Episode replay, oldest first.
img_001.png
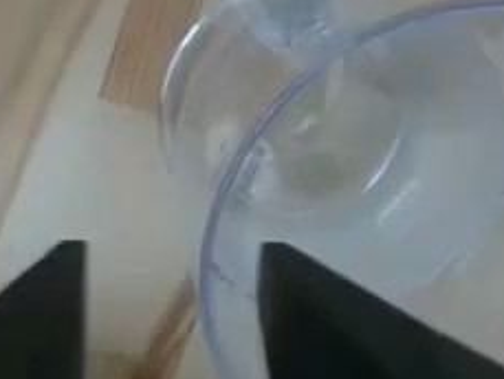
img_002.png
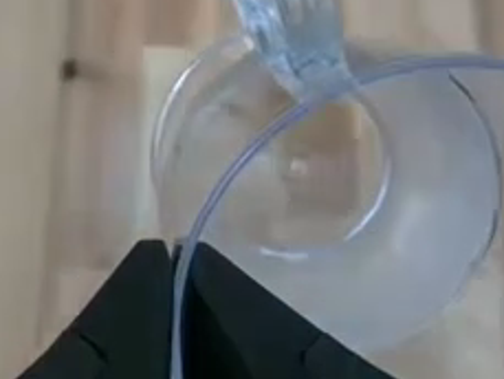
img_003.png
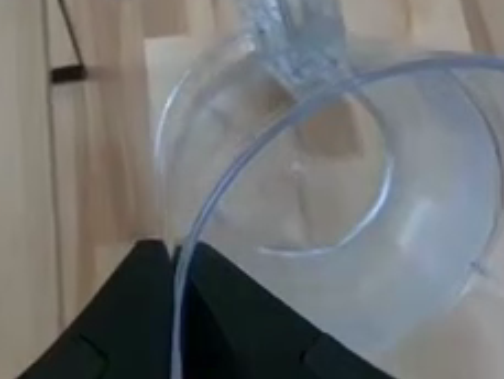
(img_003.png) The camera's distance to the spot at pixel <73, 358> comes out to 6.7 centimetres.
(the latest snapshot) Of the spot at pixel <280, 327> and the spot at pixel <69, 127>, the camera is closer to the spot at pixel <280, 327>.
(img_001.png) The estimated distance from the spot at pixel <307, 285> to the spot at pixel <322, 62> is 9.9 centimetres.
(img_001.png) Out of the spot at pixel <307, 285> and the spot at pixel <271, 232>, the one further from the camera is the spot at pixel <271, 232>.
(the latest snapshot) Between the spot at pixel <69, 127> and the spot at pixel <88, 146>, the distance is 2.0 centimetres.
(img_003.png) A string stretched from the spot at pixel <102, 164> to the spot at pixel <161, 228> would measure 5.9 centimetres.
